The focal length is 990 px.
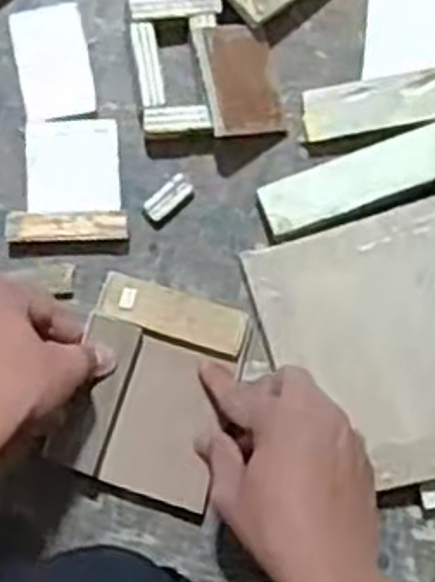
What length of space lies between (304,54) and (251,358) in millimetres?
205

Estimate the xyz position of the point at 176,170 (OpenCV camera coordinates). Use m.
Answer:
(-0.027, -0.081, 0.661)

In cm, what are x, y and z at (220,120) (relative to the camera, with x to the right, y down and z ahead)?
(0.2, -10.7, 62.1)

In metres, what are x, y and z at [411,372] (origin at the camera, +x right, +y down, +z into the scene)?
(0.117, 0.047, 0.639)

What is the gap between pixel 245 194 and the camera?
665 millimetres

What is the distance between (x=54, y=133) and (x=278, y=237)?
160 millimetres

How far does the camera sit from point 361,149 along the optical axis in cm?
64.9

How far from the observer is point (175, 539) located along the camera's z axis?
645 mm

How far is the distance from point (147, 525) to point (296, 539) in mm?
142

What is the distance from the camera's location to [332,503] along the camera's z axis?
0.547 meters

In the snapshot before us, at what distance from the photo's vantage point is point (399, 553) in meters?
0.663

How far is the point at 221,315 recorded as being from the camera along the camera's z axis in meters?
0.649

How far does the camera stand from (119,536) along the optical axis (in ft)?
2.125

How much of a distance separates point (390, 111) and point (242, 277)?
14.4 centimetres

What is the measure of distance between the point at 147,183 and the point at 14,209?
3.53 inches

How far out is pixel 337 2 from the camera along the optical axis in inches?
26.46

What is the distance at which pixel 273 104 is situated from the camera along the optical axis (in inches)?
25.72

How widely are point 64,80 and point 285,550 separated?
317 mm
